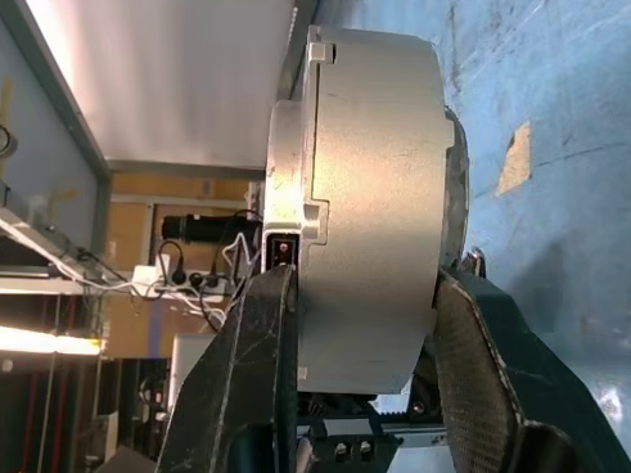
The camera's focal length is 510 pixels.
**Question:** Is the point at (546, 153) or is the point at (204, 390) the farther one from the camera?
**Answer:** the point at (546, 153)

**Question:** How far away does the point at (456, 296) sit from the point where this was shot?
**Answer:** 8.4 centimetres

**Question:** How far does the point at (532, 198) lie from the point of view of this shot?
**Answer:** 19.3 centimetres

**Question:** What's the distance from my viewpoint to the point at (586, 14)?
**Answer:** 17.3 centimetres

